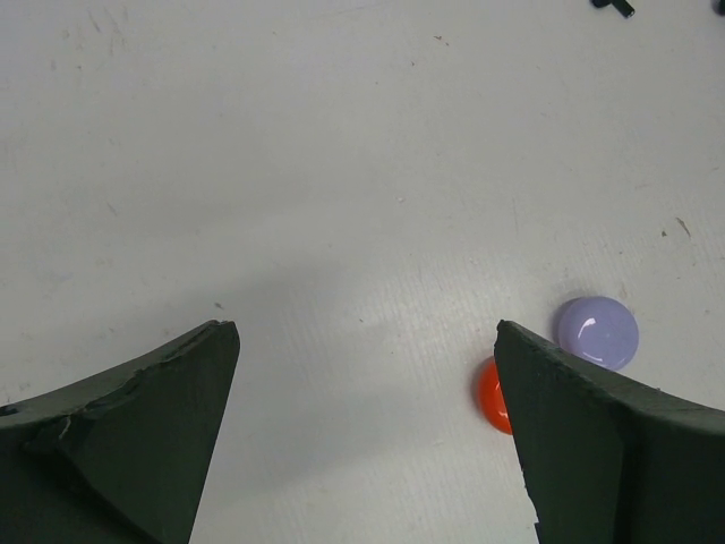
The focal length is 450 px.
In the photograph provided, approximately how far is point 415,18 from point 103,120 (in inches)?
8.70

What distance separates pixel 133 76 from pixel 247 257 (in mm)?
143

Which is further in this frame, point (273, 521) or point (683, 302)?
point (683, 302)

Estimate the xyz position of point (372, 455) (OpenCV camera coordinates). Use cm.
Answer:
(0.6, 11.0, 27.3)

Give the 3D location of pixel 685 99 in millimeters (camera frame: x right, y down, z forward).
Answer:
(235, -129, 319)

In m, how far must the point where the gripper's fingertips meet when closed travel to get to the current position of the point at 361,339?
0.133

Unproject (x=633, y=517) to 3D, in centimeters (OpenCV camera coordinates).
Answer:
(4.4, 3.9, 7.1)

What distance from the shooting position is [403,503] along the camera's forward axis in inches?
10.66

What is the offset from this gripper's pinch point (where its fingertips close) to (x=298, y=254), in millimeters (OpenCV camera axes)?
(-41, -32, 134)

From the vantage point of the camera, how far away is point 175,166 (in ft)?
0.932

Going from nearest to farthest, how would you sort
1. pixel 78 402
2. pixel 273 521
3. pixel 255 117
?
1. pixel 78 402
2. pixel 273 521
3. pixel 255 117

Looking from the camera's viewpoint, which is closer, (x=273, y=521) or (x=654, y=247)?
(x=273, y=521)

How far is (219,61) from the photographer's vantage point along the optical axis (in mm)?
295

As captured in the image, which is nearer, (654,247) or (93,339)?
(93,339)

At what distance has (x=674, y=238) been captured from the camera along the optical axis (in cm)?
30.6

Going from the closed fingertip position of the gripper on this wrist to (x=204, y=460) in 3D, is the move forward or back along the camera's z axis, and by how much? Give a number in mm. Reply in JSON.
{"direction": "back", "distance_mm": 26}

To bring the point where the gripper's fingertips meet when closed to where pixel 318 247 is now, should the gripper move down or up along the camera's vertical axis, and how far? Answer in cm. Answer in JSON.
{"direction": "up", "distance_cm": 3.6}

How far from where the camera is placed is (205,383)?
0.123 metres

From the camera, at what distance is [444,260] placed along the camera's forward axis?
0.291m

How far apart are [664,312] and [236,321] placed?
28.5 cm

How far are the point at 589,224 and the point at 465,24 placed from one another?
0.166 metres

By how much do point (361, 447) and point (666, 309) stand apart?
225 millimetres

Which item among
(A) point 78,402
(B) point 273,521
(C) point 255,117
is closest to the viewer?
(A) point 78,402

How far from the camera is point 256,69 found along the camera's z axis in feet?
0.971

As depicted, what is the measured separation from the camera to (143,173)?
282 millimetres

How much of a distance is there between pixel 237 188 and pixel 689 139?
0.320 meters

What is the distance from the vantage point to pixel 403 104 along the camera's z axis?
0.989ft
